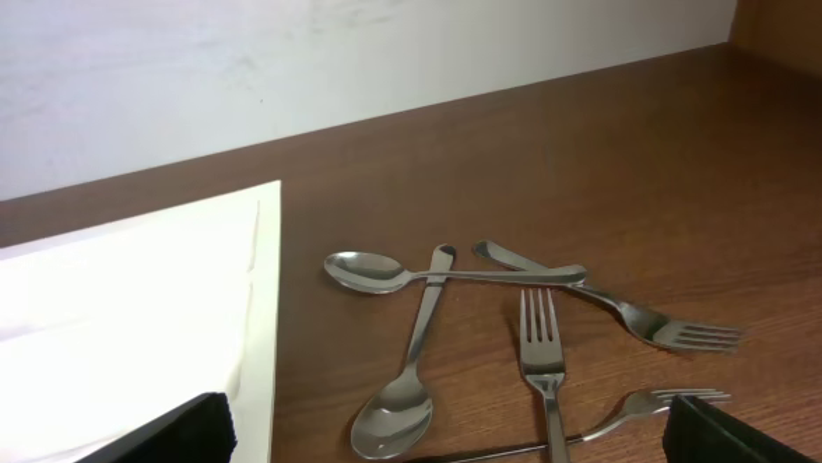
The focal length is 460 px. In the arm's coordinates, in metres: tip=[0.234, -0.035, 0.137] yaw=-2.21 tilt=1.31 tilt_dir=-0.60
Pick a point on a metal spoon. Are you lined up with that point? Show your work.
Metal spoon: at (371, 273)
Where the gripper would land, going straight down: below the picture
Gap right in the picture: about -0.076 m
Gap up in the picture: about 0.210 m
Picture right, in the arm's axes = (cos(yaw), sin(yaw)) = (cos(-2.21), sin(-2.21)) = (-0.597, -0.803)
Picture up, in the arm's axes = (-sin(yaw), cos(yaw)) = (0.803, -0.597)
Move = gap right * picture right + gap up * picture up = -0.076 * (-0.597, -0.803) + 0.210 * (0.803, -0.597) = (0.214, -0.064) m
Target = tip + move = (0.234, -0.035) + (0.214, -0.064) = (0.448, -0.099) m
Distance to move = sqrt(0.214^2 + (-0.064)^2) = 0.223 m
Lined up (within 0.02 m)? 0.223 >= 0.02, so no
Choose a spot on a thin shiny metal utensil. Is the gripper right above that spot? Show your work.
Thin shiny metal utensil: at (647, 403)
Where the gripper would land, going straight down: below the picture
Gap right in the picture: about 0.094 m
Gap up in the picture: about 0.088 m
Picture right, in the arm's axes = (cos(yaw), sin(yaw)) = (cos(-2.21), sin(-2.21)) = (-0.597, -0.803)
Picture up, in the arm's axes = (-sin(yaw), cos(yaw)) = (0.803, -0.597)
Move = gap right * picture right + gap up * picture up = 0.094 * (-0.597, -0.803) + 0.088 * (0.803, -0.597) = (0.015, -0.128) m
Target = tip + move = (0.234, -0.035) + (0.015, -0.128) = (0.249, -0.163) m
Distance to move = sqrt(0.015^2 + (-0.128)^2) = 0.129 m
Lined up (within 0.02 m)? 0.129 >= 0.02, so no
